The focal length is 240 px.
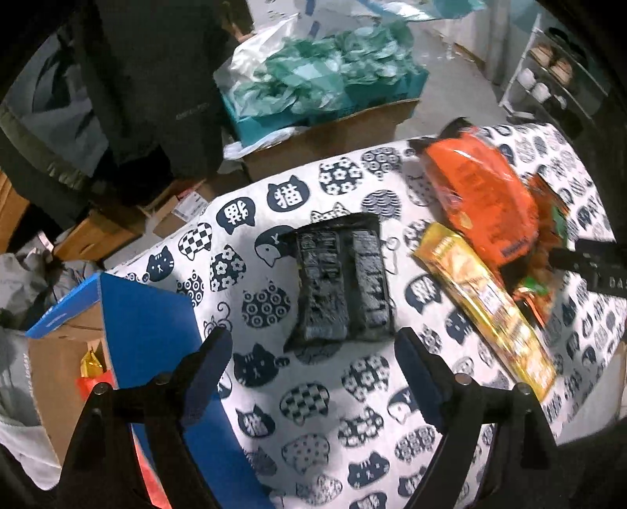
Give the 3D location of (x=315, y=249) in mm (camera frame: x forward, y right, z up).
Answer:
(172, 3, 10)

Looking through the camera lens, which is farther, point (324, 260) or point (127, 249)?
point (127, 249)

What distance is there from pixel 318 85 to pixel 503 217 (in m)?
0.228

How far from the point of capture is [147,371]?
0.111 metres

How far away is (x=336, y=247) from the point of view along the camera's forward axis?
176 mm

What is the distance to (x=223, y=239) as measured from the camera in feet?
0.668

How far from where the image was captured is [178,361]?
14.8 cm

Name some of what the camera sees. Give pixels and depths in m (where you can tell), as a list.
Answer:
- orange snack bag [482,199]: 0.156 m
- orange-and-green bag [549,243]
- blue-lidded cardboard box [129,325]: 0.114 m
- dark jacket [156,90]: 0.176 m
- white shelf rack [549,82]
- dark seaweed pack [339,280]: 0.170 m

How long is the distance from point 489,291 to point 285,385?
0.618 feet

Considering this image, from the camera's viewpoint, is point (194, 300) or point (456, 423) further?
point (194, 300)

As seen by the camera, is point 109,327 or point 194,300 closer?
point 109,327

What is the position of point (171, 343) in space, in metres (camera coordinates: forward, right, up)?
(0.149, -0.104, -0.059)

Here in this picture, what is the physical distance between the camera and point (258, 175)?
0.377 m

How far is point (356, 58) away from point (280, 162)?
20.3cm

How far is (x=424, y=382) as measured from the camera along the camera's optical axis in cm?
7.4

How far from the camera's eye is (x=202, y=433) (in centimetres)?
13.0

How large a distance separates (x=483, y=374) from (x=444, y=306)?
0.277 feet

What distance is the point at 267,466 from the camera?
0.504 ft
